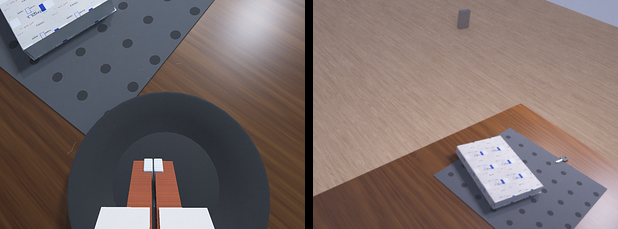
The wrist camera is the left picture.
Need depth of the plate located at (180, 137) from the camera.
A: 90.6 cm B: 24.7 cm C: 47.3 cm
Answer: B: 24.7 cm
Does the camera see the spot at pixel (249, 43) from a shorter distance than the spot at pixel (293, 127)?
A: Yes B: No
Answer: B: No
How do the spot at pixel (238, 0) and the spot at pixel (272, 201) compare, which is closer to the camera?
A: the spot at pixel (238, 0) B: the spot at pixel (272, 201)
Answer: B: the spot at pixel (272, 201)
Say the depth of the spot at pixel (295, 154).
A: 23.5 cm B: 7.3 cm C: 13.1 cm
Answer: A: 23.5 cm
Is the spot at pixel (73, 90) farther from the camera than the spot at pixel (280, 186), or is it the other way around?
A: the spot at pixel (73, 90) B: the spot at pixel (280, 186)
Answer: A: the spot at pixel (73, 90)
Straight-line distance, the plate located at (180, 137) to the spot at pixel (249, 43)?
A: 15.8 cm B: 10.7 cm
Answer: A: 15.8 cm
